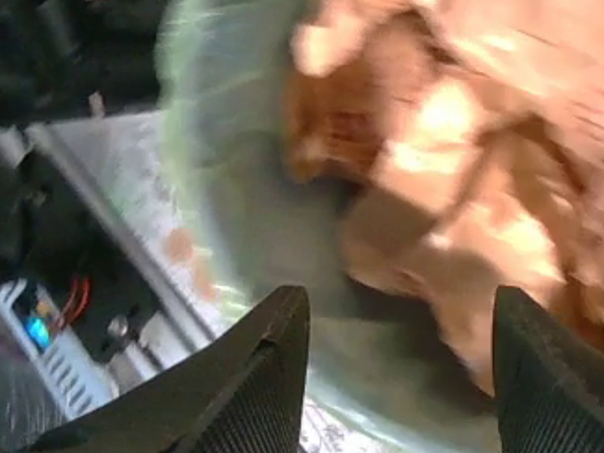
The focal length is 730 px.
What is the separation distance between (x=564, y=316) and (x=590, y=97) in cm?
6.9

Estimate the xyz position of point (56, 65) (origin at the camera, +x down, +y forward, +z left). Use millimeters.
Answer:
(-91, 425, 137)

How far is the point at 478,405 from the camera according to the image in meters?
0.211

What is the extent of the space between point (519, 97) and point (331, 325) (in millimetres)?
93

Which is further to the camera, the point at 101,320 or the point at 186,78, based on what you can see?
the point at 101,320

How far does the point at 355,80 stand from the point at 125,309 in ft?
1.230

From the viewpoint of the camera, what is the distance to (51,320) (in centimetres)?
62.4

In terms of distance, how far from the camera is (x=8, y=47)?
15.92 inches

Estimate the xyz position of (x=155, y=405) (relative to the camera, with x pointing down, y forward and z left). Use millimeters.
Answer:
(21, 88, 17)

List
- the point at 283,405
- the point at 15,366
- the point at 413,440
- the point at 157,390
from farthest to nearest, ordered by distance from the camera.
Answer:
the point at 15,366
the point at 413,440
the point at 283,405
the point at 157,390

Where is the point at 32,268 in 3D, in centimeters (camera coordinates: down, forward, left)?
(3.1, 57.9, 20.3)

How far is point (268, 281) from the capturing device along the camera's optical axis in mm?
223

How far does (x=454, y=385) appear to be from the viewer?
22.0 cm

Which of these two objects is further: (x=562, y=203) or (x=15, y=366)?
(x=15, y=366)

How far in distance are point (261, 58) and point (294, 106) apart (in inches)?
0.84

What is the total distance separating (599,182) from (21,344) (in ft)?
1.782

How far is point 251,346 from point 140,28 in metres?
0.374

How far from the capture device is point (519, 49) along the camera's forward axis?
0.634ft

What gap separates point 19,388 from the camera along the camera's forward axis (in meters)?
0.623

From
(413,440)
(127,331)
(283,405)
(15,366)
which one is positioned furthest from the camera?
(15,366)

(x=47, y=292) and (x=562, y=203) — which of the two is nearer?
(x=562, y=203)

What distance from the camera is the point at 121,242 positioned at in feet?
1.988

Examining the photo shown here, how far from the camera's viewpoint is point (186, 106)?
0.231 meters
